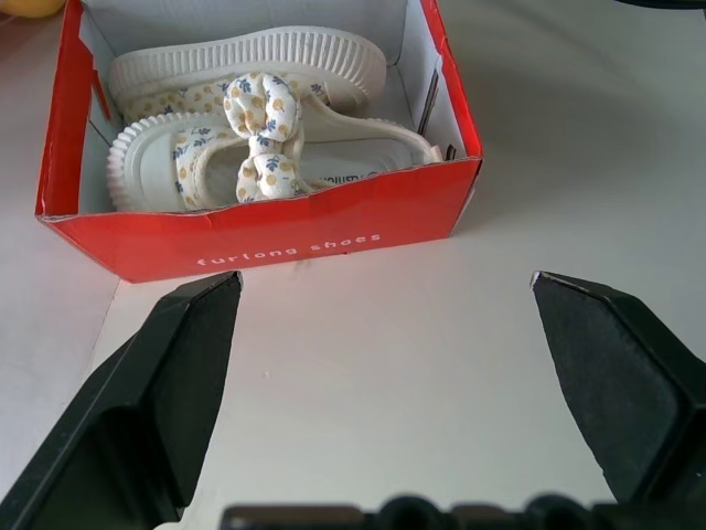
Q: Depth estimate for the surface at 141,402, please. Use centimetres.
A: Looks like 5.9 cm.
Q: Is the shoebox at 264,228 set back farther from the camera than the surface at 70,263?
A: nope
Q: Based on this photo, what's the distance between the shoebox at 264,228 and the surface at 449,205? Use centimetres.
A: Close to 9.1 cm.
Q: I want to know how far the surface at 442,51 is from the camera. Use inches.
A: 8.4 in, roughly.
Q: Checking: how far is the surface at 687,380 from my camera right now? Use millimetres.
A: It's roughly 60 mm from the lens.
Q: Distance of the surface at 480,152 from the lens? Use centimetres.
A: Maybe 18.6 cm.
